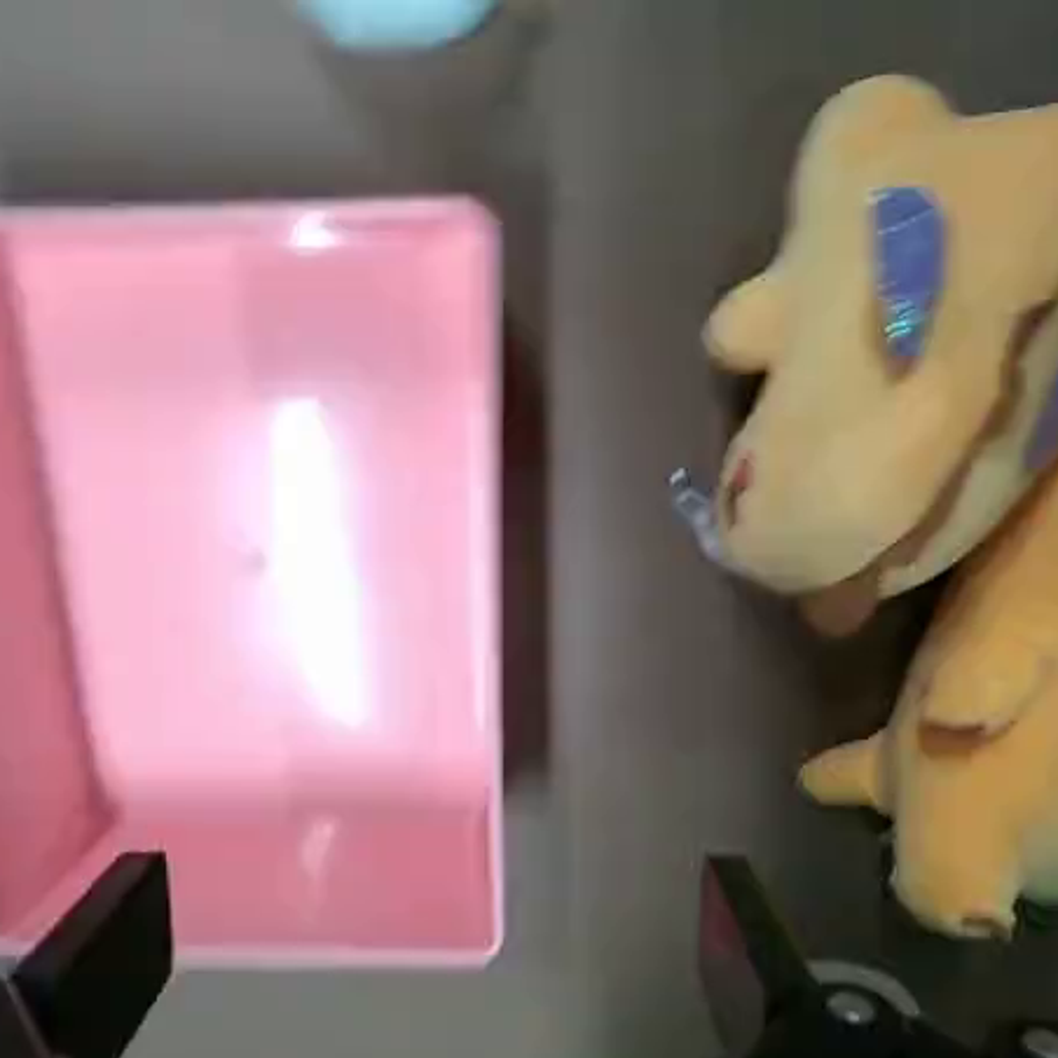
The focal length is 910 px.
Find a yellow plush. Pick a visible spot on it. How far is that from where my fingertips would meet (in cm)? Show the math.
Where the fingertips would meet: pixel (440, 869), depth: about 15.6 cm
Yellow plush: pixel (876, 462), depth: about 31.2 cm
Forward = object depth - fingertip depth = 31.2 - 15.6 = 15.6 cm
Right of the fingertips: about 14.2 cm
Down from the fingertips: about -8.9 cm
Straight-line distance = sqrt(forward^2 + right^2 + down^2) = sqrt(15.6^2 + 14.2^2 + (-8.9)^2) = 22.9 cm
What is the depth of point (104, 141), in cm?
40.1
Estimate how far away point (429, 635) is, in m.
0.47
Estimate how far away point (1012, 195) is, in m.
0.30
